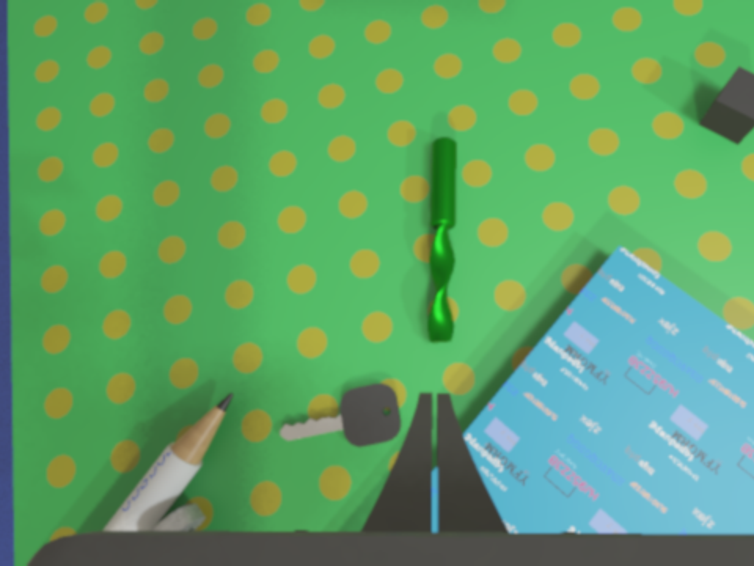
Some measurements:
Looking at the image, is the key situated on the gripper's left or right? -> From what I can see, left.
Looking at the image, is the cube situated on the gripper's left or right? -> From what I can see, right.
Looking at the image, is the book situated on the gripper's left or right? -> From what I can see, right.
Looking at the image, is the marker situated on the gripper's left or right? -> From what I can see, left.
